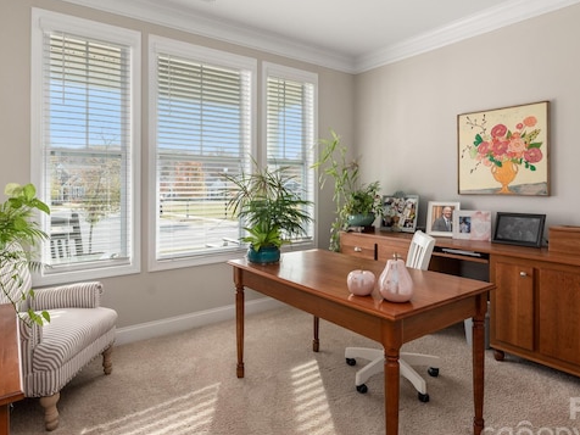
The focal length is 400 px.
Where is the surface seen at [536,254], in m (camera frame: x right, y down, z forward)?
(1.70, 0.25, 2.69)

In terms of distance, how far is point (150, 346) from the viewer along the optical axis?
128 inches

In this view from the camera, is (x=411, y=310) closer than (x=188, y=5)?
Yes

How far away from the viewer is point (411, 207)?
390 centimetres

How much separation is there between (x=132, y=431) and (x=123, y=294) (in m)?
1.40

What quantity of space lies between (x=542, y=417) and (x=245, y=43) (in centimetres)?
368

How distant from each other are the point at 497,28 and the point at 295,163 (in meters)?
2.23

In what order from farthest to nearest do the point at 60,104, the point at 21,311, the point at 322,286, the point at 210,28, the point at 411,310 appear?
the point at 210,28, the point at 60,104, the point at 21,311, the point at 322,286, the point at 411,310

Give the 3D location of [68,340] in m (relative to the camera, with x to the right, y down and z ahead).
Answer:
(-1.21, 0.67, 2.26)

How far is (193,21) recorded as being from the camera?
11.5ft

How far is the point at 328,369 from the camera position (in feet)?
9.08

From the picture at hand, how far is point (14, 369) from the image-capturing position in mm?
1209

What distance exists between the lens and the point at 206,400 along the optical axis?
7.93ft

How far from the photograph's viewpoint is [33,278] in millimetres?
2977

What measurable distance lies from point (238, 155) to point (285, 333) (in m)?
1.71

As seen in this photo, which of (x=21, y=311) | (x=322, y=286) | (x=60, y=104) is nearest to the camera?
(x=322, y=286)

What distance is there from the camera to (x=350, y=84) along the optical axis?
465 cm

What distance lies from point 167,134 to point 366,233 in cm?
204

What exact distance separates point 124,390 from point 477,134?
3.35m

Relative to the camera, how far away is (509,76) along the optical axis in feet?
10.7

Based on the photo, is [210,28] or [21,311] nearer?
[21,311]

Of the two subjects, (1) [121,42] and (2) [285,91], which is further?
(2) [285,91]

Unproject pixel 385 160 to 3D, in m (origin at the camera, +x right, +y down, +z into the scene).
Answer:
(1.05, -0.63, 4.33)
